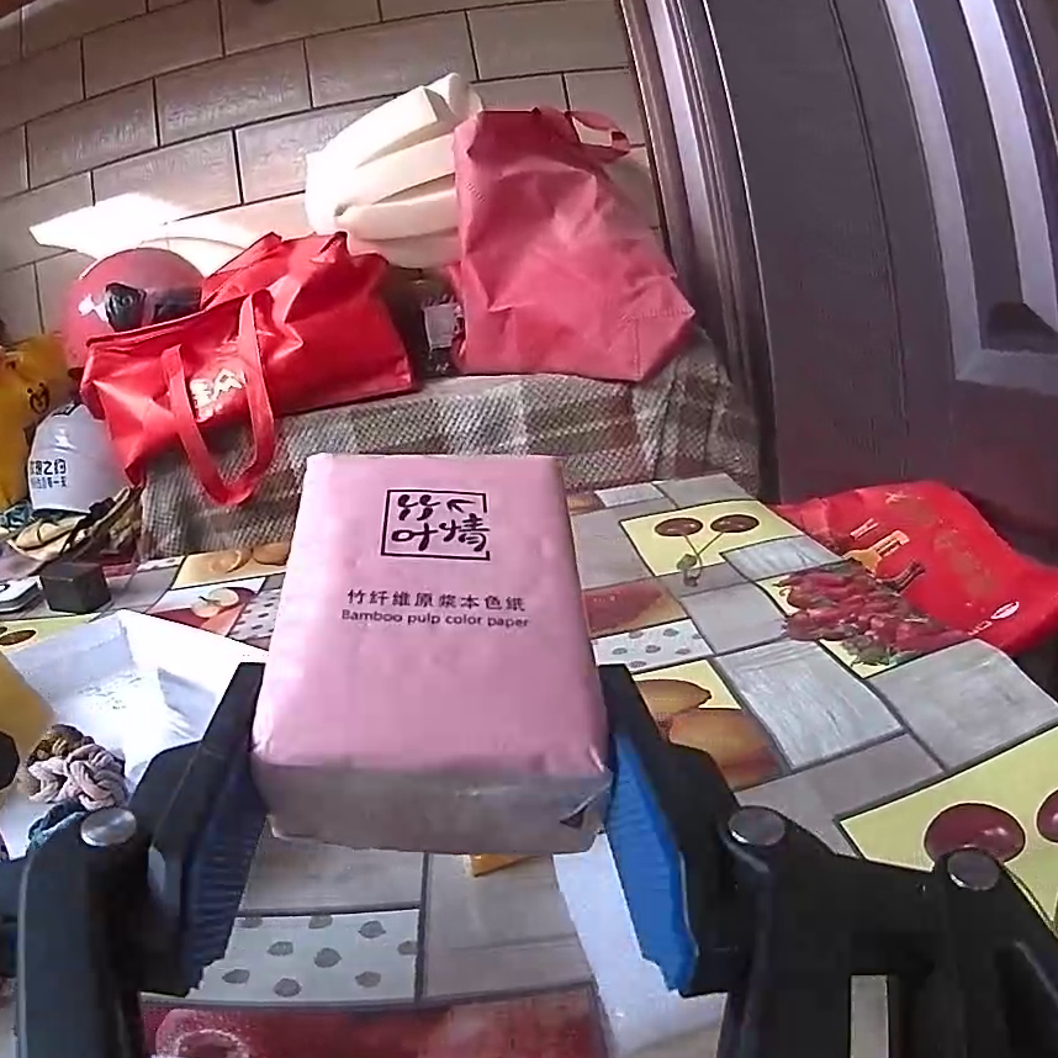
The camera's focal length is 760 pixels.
> distance from camera to the pink tissue pack (metres)?
0.098m
> What's the actual width across the pink tissue pack (metres)?
0.046m
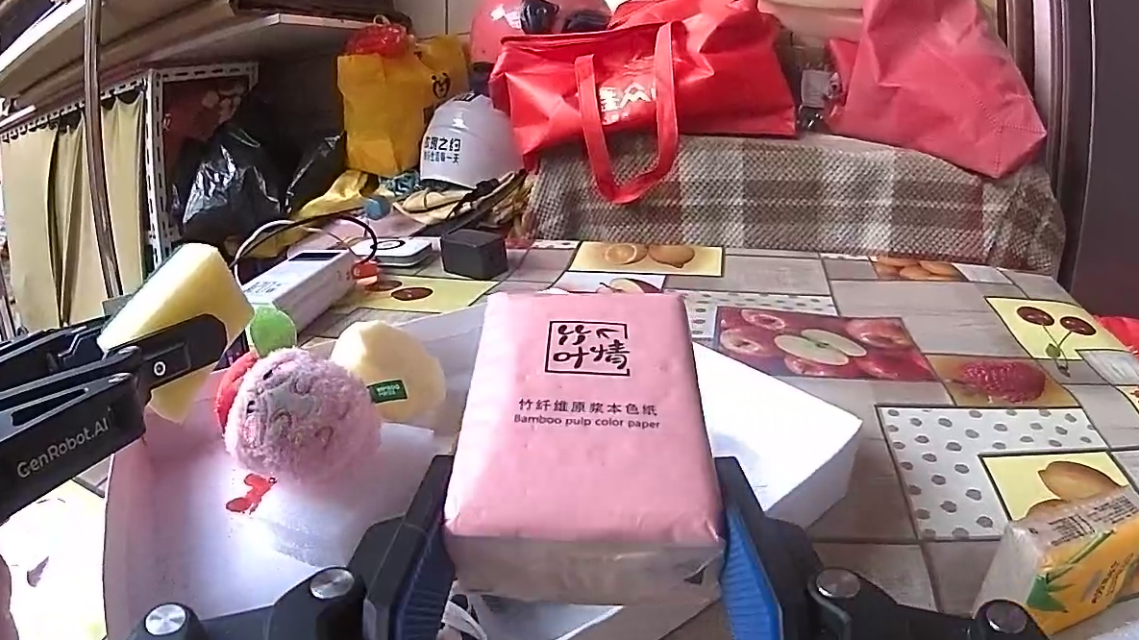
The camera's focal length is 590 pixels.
> distance from camera to the foam block at (194, 283) (metres)?
0.189m
